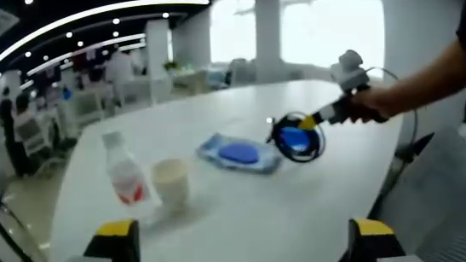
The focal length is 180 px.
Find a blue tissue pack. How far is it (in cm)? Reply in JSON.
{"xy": [231, 153], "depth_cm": 46.8}
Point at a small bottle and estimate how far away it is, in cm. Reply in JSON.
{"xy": [125, 172], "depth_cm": 21.9}
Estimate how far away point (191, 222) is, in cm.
28.6
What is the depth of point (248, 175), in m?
0.405
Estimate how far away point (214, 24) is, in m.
3.782
